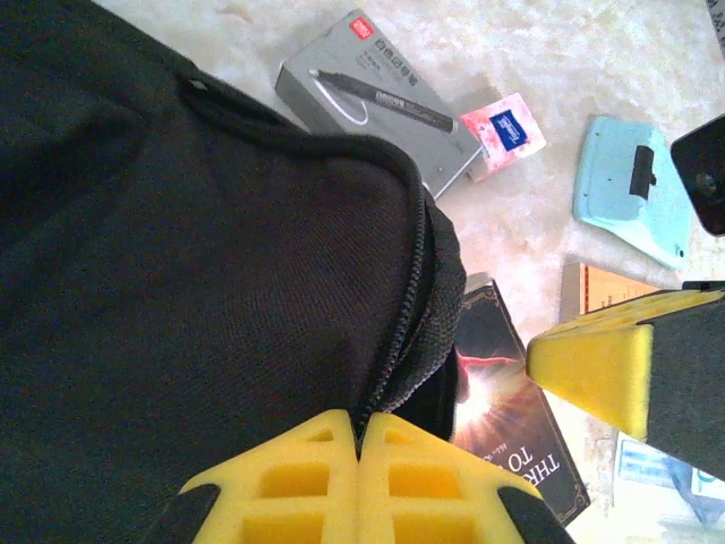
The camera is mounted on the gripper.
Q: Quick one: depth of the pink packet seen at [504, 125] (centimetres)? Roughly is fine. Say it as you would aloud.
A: thirty-eight centimetres
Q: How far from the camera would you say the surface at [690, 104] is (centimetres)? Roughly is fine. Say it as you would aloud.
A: fifty-two centimetres
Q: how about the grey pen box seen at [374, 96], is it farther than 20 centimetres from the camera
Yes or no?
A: yes
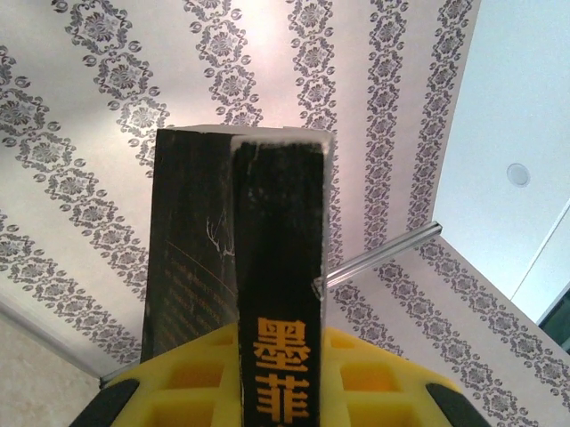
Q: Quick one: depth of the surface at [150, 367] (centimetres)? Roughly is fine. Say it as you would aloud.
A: seven centimetres
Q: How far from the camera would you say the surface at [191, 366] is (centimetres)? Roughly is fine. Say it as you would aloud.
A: seven centimetres
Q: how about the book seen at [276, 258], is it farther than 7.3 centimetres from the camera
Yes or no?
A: no
